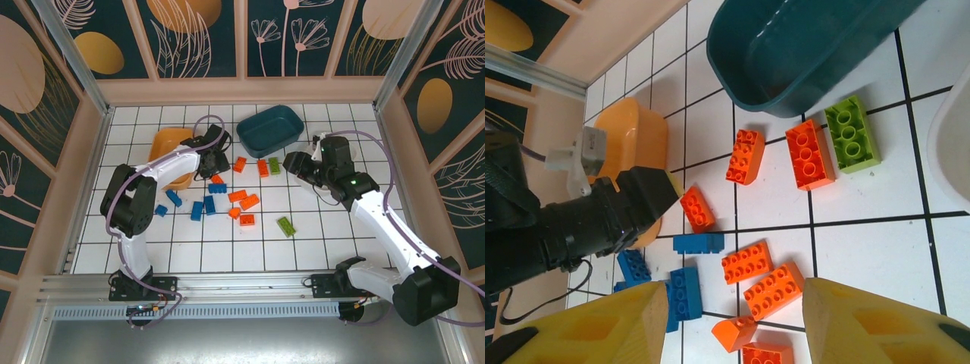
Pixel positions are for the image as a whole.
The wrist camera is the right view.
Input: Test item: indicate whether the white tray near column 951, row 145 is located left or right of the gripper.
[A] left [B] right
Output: B
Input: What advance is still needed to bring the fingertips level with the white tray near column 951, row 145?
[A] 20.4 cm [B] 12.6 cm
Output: B
